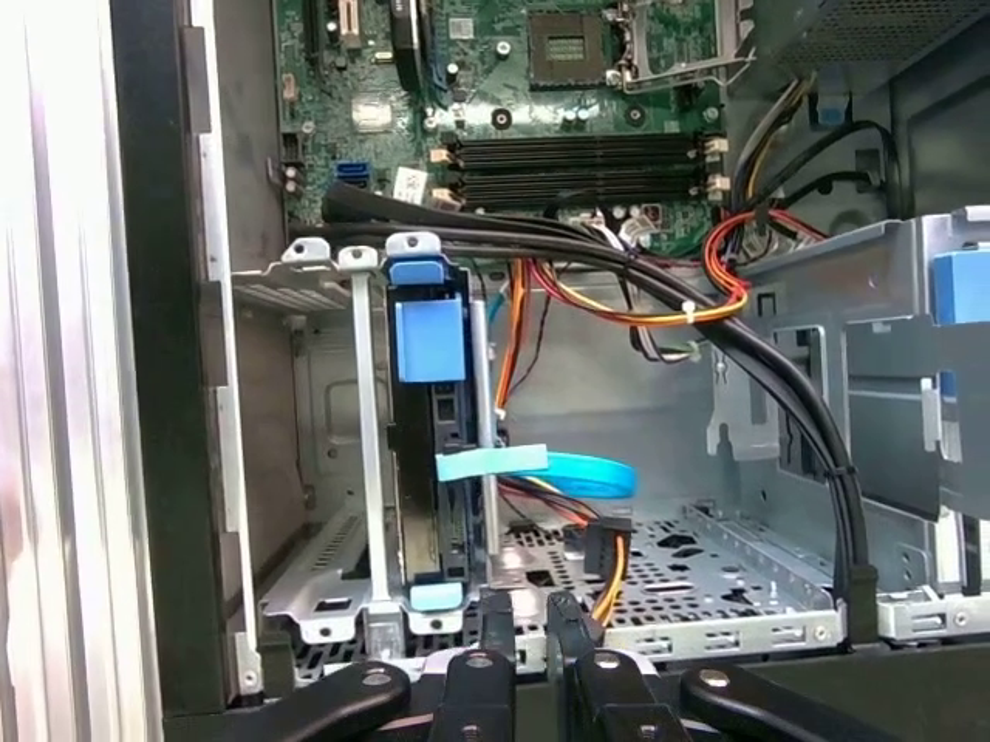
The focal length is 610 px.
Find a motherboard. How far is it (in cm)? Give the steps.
Location: (480, 107)
Edge pixels: (282, 129), (718, 129)
Size in pixels = 718 - 282 = 436 px
Physical size: about 24.2 cm
Depth = focal length * physical size / size in pixels = 610 * 24.2 / 436 = 33.9 cm
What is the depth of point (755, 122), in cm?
35.3
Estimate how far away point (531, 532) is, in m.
0.345
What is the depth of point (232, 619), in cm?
18.6
